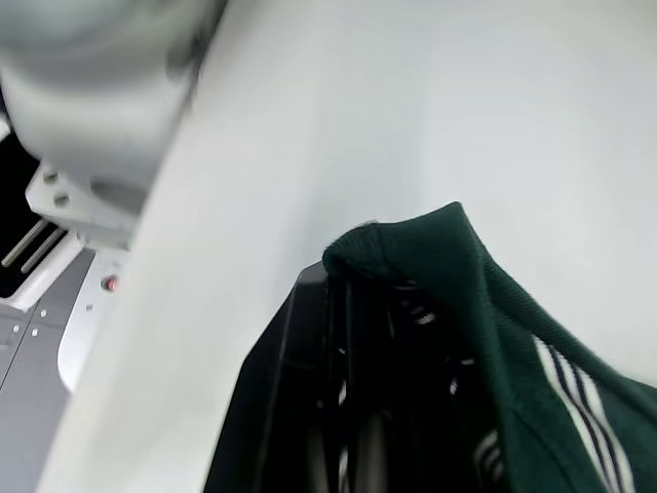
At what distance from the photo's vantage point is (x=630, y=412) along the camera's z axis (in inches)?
4.90

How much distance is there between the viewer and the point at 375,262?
0.246ft
